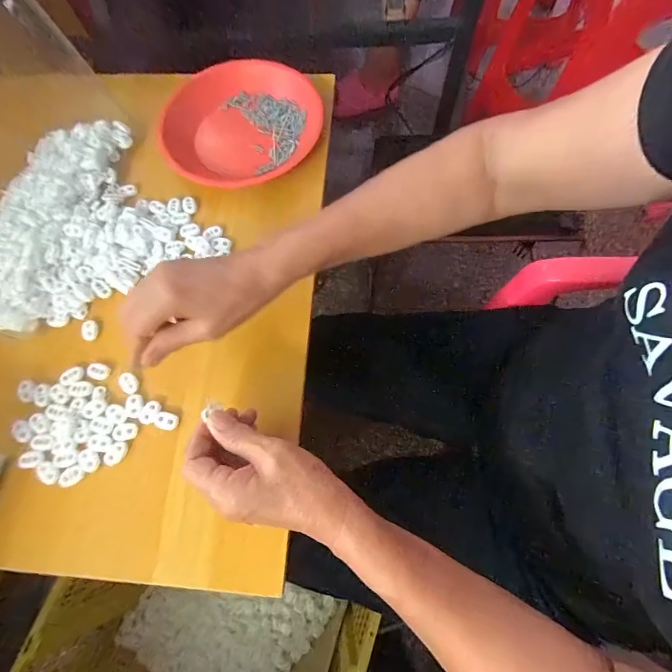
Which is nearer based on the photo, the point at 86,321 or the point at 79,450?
the point at 79,450

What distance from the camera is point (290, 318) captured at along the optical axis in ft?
1.22

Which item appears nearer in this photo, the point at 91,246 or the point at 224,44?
the point at 91,246

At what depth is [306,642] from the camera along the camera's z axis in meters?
0.68

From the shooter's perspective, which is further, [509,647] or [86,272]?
[86,272]

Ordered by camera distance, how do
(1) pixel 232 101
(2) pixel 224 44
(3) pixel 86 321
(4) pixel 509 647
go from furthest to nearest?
(2) pixel 224 44
(1) pixel 232 101
(3) pixel 86 321
(4) pixel 509 647

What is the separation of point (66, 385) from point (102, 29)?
663 mm

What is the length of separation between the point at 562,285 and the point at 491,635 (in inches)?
14.56

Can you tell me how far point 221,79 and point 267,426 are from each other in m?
0.45

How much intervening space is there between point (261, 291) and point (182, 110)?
0.35m

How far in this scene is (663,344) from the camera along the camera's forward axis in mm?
206

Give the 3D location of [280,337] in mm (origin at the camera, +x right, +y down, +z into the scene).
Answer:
(-56, 1, 373)

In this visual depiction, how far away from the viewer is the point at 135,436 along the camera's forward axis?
1.138 ft

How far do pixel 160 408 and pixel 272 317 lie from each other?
138 millimetres

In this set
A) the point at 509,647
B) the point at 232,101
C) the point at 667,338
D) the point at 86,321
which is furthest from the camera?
the point at 232,101

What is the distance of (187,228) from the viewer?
1.378 feet

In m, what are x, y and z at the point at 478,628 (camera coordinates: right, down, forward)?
(0.093, 0.191, 0.241)

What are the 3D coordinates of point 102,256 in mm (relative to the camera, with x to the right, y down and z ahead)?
(-253, -86, 401)

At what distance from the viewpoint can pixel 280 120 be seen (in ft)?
1.52

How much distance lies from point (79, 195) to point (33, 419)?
9.83 inches

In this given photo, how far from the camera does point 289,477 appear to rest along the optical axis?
0.26m

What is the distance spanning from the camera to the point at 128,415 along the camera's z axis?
1.155ft

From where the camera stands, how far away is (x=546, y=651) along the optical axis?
0.23m
